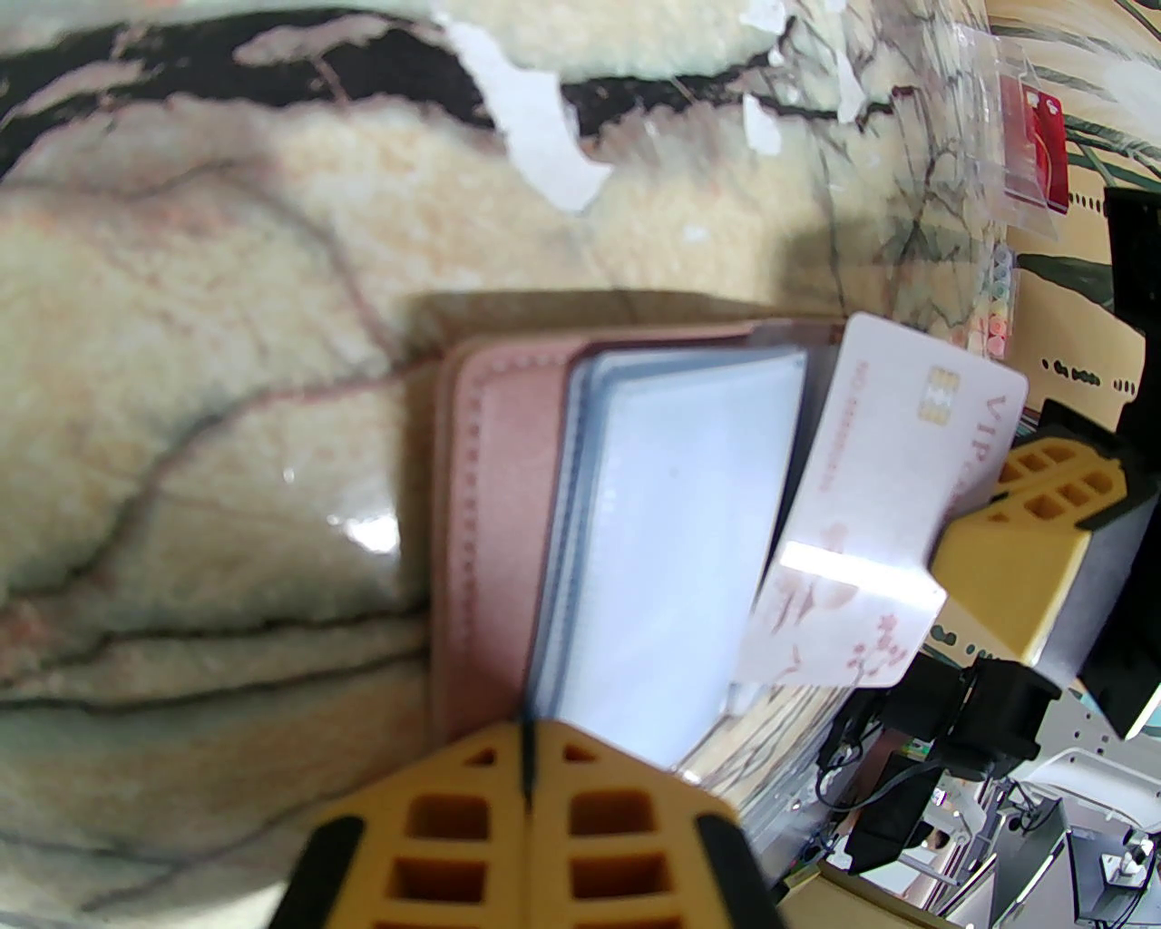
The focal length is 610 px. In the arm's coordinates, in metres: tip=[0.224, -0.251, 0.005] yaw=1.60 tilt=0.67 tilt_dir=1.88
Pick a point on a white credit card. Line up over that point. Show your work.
White credit card: at (921, 417)
Where the gripper would land: (492, 724)
Error right in the picture: about 0.078 m
Error up in the picture: about 0.048 m
Picture right, in the arm's axes = (cos(yaw), sin(yaw)) = (cos(1.60), sin(1.60)) = (-0.029, 1.000)
Picture up, in the arm's axes = (-sin(yaw), cos(yaw)) = (-1.000, -0.029)
Move = error right * picture right + error up * picture up = 0.078 * (-0.029, 1.000) + 0.048 * (-1.000, -0.029) = (-0.050, 0.077) m
Goal = tip + move = (0.224, -0.251) + (-0.050, 0.077) = (0.174, -0.174) m
Distance to move = sqrt((-0.050)^2 + 0.077^2) = 0.092 m
Lined up before the move (within 0.02 m)? 0.092 >= 0.02, so no
